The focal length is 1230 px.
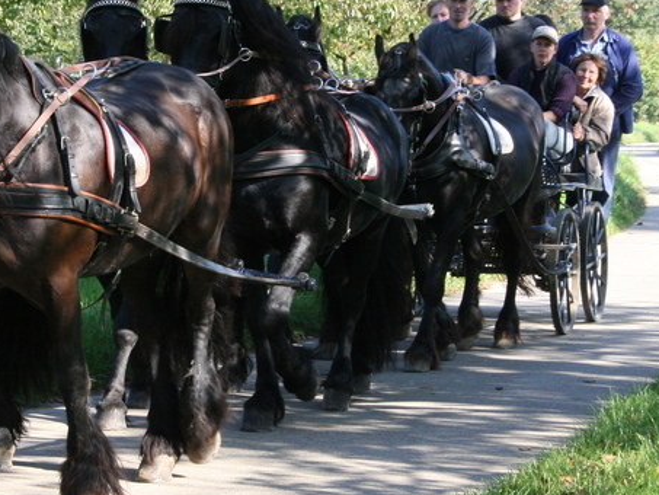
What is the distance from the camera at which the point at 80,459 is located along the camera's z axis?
4.98 metres

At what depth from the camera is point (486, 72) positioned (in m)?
10.2

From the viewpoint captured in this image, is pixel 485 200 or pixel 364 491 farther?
pixel 485 200

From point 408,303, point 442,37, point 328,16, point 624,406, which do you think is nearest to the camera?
point 624,406

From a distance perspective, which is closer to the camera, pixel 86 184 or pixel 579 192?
pixel 86 184

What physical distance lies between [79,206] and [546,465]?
233cm

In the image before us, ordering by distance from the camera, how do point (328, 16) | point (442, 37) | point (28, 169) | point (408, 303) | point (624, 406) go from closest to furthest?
point (28, 169) < point (624, 406) < point (408, 303) < point (442, 37) < point (328, 16)

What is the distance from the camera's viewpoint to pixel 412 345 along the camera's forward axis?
8.73 meters

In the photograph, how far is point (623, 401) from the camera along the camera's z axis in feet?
22.4

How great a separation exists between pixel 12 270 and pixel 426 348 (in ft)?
14.5

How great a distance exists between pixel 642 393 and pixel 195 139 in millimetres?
2898

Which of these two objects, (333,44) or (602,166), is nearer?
(602,166)

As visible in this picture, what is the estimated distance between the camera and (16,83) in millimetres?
4753

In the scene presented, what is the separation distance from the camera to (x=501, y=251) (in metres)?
10.4

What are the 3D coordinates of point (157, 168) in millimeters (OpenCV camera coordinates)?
(-768, -355, 5480)

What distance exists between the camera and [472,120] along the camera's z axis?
9.04 metres

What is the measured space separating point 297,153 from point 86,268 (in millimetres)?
2017

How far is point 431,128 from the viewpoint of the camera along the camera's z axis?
8998 mm

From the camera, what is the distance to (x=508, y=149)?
9305mm

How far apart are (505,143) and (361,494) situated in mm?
4421

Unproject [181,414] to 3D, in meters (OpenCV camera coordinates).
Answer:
(-0.71, 0.80, 5.92)

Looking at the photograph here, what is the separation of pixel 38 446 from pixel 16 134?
2.30 metres

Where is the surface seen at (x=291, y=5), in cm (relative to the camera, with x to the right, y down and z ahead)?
(-51, -327, 1658)
